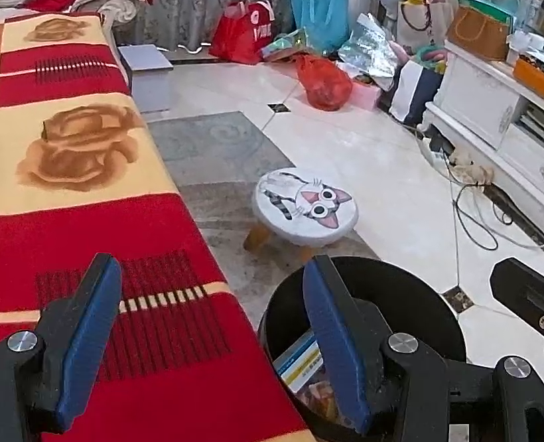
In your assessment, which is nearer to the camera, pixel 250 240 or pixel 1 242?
pixel 1 242

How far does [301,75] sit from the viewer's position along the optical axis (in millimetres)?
1854

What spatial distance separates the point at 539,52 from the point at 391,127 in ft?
2.639

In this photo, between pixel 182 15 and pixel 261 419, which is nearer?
pixel 261 419

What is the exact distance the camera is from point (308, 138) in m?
1.621

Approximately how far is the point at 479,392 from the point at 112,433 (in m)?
0.237

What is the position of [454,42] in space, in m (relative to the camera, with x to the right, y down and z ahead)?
(0.801, -0.713, 1.492)

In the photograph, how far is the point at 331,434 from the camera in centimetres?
28.6

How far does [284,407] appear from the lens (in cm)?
27.8

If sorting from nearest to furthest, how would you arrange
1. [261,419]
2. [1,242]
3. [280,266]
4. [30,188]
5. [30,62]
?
[261,419] → [1,242] → [30,188] → [30,62] → [280,266]

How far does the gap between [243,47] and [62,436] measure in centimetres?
217.3

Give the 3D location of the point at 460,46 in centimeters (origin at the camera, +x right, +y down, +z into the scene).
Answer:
(81.5, -68.9, 147.6)

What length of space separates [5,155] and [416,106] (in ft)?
5.892

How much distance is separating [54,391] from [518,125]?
1.734 meters

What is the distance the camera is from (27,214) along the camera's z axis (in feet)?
1.179

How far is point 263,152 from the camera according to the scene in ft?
4.807

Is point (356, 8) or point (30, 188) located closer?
point (30, 188)

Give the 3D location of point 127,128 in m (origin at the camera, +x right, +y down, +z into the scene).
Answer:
(-0.193, -0.122, 0.512)

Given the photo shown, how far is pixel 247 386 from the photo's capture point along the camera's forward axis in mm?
284

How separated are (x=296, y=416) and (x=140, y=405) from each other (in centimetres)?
10.9

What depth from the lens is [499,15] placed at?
4.452 ft

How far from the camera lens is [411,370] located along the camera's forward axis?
0.080 meters

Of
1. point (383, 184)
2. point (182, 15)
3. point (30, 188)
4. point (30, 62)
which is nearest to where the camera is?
point (30, 188)
